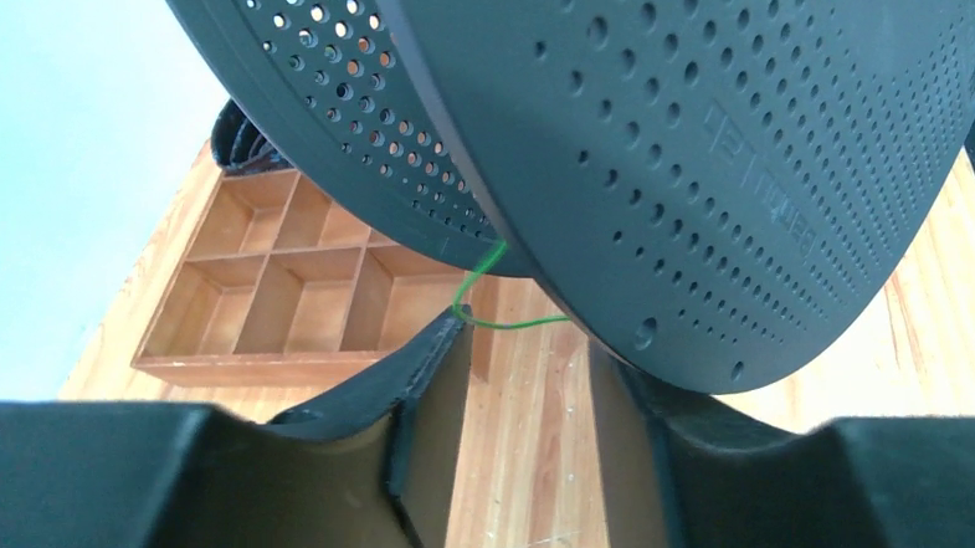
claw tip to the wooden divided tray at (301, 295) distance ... 34.5cm
